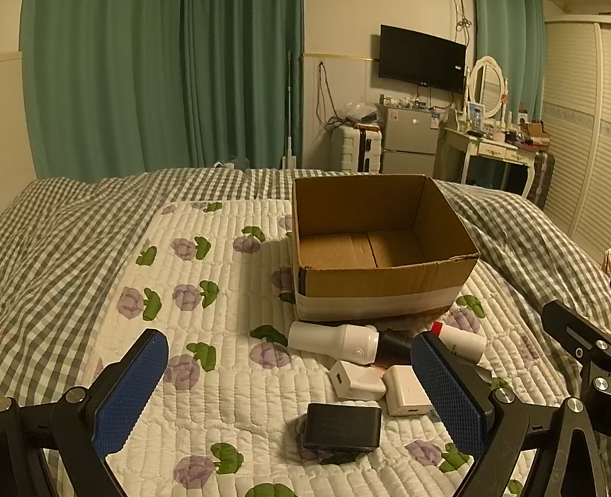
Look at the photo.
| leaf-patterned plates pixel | Not in view. |
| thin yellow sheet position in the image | Not in the image. |
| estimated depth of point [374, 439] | 8.1 inches. |
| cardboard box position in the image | [377, 251] |
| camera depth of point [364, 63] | 74.3 inches. |
